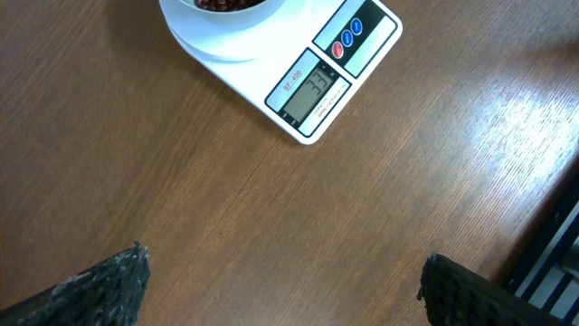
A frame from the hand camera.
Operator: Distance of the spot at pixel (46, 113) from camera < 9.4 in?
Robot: no
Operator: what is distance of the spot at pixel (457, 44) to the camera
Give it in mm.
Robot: 295
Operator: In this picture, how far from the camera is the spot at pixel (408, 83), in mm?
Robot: 295
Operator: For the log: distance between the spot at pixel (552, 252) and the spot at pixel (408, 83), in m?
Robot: 0.207
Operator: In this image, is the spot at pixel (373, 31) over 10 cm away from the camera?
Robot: yes
